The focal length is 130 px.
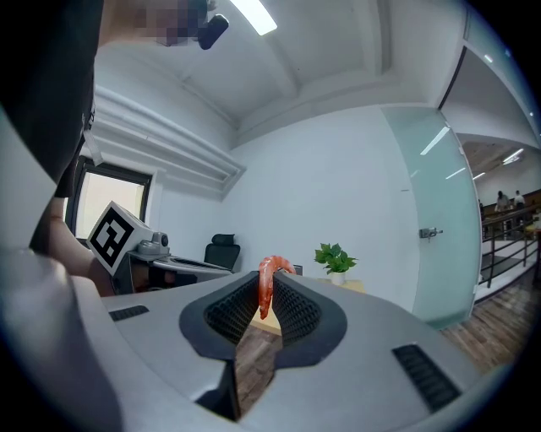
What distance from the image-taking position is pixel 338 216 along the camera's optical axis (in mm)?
1124

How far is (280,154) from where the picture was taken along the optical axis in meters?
1.558

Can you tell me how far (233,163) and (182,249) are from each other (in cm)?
133.7

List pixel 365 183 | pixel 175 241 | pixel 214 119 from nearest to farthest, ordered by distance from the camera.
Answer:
pixel 365 183, pixel 175 241, pixel 214 119

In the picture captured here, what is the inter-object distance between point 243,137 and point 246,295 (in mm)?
2478

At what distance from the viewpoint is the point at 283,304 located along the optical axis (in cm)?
8.7

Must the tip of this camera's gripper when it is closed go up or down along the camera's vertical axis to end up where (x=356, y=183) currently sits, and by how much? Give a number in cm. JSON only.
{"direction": "up", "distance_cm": 33.3}

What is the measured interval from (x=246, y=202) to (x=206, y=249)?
0.856 m

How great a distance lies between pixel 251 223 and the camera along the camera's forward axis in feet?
5.350

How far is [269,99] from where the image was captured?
6.015ft

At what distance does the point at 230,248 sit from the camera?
1.558 m

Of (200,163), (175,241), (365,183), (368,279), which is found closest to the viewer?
(368,279)

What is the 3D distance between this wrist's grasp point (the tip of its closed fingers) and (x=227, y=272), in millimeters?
74

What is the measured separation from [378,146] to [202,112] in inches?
96.94

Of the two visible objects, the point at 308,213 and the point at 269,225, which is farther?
the point at 269,225

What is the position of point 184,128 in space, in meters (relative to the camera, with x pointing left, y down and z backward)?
(0.843, -0.847, -1.006)

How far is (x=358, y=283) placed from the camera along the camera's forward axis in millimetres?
678

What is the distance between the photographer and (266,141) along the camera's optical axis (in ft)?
5.617

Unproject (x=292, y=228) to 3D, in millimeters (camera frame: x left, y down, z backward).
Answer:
(-262, 170, -1346)

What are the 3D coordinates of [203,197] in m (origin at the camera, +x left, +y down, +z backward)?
(0.948, -0.213, -1.725)

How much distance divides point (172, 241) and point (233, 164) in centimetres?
130.4

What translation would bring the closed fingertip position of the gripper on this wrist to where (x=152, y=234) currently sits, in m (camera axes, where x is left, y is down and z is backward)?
(0.164, -0.020, -0.042)

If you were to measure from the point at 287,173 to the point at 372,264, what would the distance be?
128.9 centimetres

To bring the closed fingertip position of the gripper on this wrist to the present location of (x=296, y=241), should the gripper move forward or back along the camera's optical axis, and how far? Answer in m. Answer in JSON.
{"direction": "forward", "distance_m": 1.197}

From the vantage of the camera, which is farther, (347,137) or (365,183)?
(347,137)

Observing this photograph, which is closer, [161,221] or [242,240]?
[161,221]

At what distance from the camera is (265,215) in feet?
5.047
